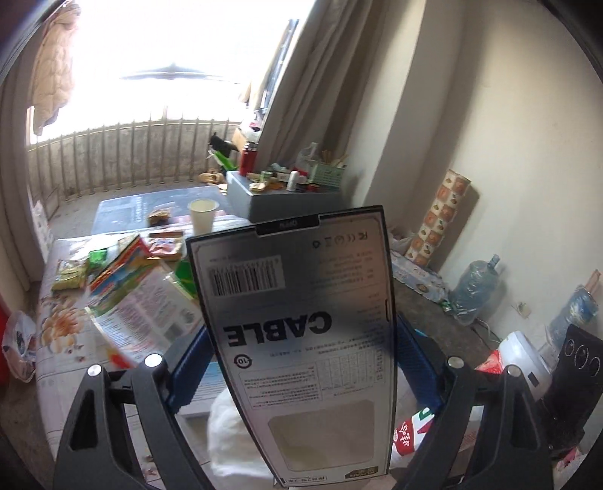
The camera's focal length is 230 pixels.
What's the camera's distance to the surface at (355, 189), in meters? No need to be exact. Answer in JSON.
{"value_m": 1.38}
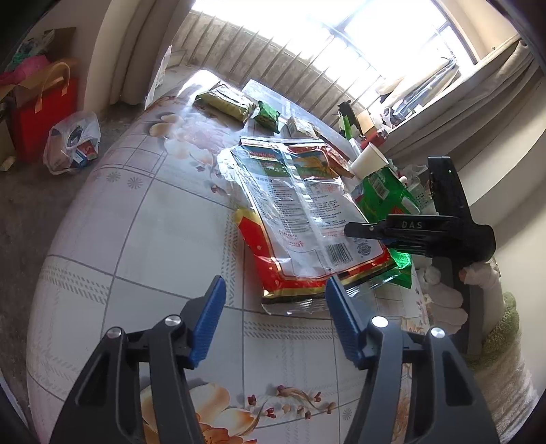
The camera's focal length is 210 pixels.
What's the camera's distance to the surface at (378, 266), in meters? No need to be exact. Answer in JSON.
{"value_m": 0.20}
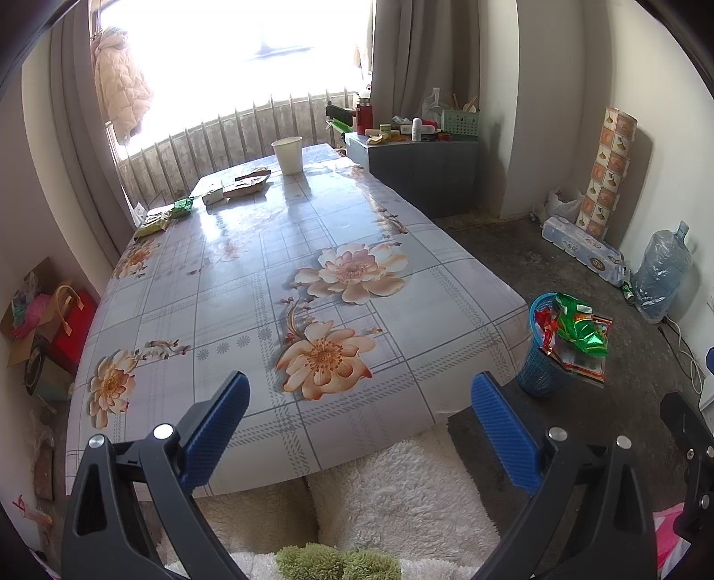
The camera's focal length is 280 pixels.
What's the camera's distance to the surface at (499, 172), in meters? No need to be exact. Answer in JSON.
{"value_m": 1.12}
